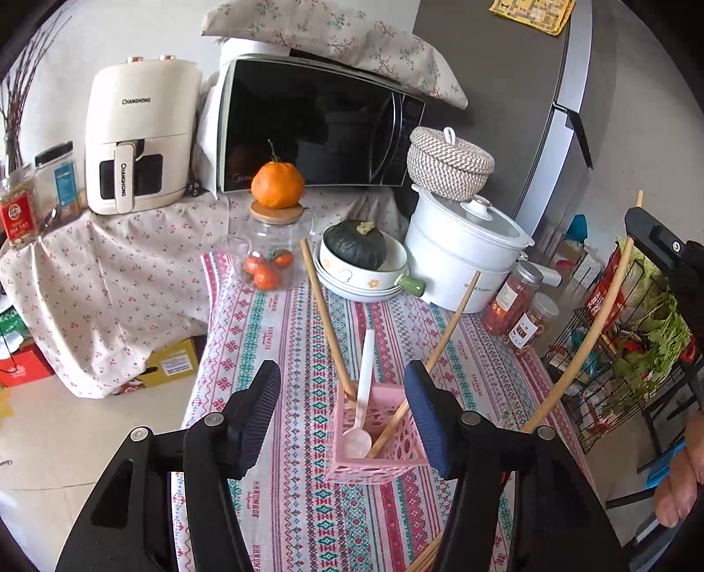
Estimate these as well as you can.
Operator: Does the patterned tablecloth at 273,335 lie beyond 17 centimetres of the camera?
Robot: Yes
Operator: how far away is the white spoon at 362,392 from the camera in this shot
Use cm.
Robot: 22.6
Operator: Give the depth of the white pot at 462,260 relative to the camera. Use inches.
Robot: 16.5
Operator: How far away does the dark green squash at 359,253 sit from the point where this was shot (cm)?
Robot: 42.0
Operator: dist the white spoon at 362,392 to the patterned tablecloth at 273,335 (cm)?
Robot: 18.8
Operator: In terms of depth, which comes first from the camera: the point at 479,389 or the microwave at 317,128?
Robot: point at 479,389
